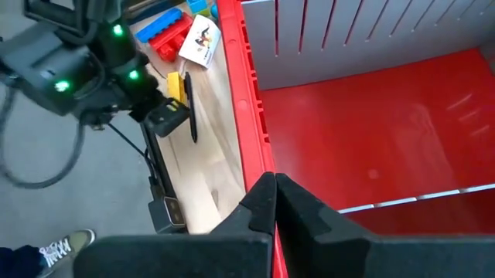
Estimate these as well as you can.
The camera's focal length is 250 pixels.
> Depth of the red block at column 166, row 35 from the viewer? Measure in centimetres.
44.5 centimetres
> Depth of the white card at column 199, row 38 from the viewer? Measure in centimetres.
44.2 centimetres
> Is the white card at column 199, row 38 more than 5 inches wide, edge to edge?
no
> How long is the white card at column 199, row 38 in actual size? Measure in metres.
0.078 metres
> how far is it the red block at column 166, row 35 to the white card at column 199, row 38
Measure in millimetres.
61 millimetres
